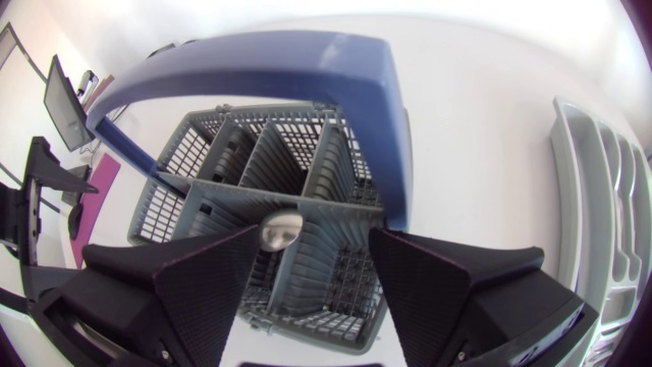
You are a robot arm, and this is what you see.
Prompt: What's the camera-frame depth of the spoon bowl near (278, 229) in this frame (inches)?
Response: Roughly 5.7 in

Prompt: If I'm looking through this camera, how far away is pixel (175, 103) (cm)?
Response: Roughly 49.7 cm

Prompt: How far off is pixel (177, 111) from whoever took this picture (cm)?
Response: Roughly 47.1 cm

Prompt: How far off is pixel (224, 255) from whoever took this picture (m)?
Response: Roughly 0.072 m

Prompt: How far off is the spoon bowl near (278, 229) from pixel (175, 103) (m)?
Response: Roughly 0.531 m

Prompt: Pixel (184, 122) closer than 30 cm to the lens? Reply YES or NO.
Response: YES

